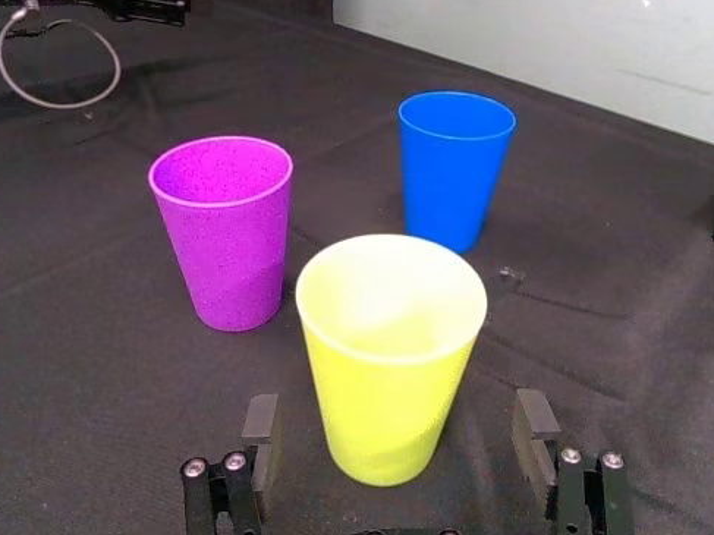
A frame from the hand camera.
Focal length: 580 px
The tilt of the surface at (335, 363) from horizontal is 82°.
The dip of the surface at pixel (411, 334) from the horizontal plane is 79°.
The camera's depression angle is 39°.
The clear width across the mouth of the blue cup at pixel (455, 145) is 6.1 cm.
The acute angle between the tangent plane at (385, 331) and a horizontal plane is 73°.
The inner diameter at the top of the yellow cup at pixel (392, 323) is 5.9 cm.
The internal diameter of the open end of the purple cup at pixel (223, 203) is 6.1 cm.
